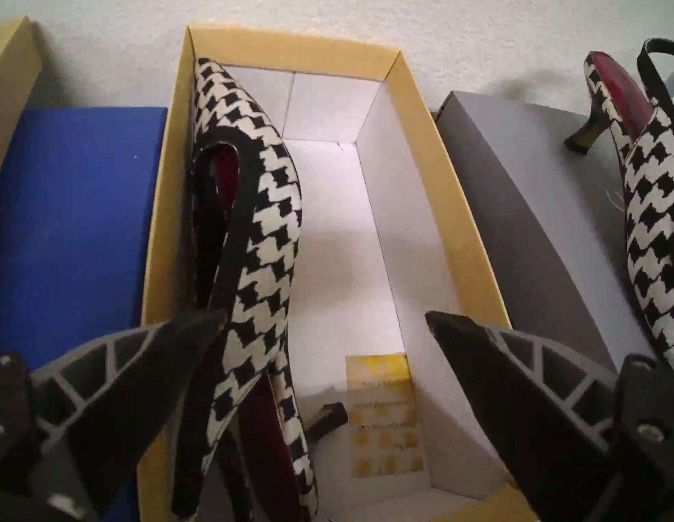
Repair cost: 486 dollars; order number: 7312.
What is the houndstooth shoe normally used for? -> It is worn on the foot, often for dressing up.
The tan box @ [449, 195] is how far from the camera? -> About 17.4 cm.
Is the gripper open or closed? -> Open
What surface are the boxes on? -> They are on a pale, textured surface.
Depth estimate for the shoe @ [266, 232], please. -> About 14.9 cm.
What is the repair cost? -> 486 dollars
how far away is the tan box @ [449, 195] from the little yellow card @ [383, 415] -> About 13.7 cm.
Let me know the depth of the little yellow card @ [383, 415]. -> About 20.6 cm.
